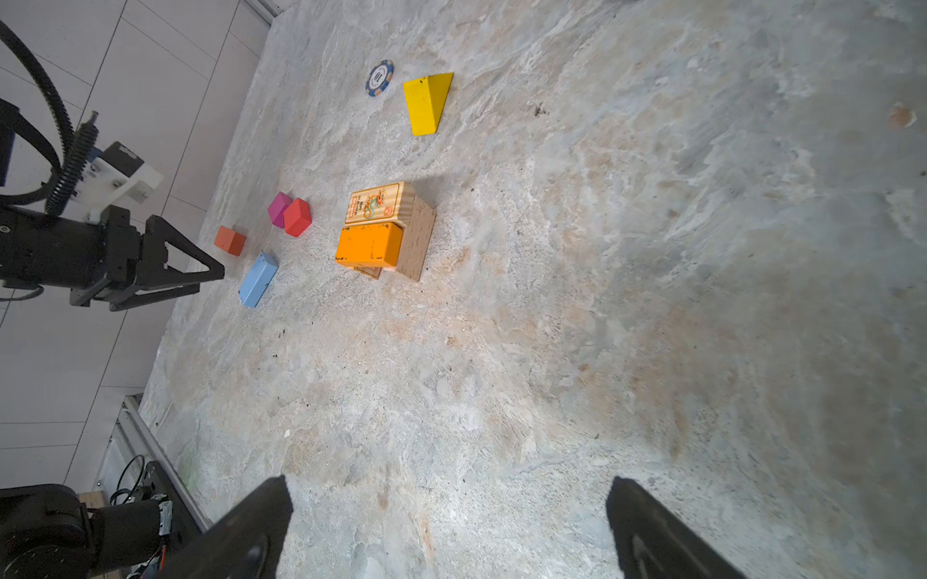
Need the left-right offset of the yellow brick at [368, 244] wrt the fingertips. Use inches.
left: 2.2 inches

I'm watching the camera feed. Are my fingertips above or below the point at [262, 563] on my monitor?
above

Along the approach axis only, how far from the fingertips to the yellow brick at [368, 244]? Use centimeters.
18.4 centimeters

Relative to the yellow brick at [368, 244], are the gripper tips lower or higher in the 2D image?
lower

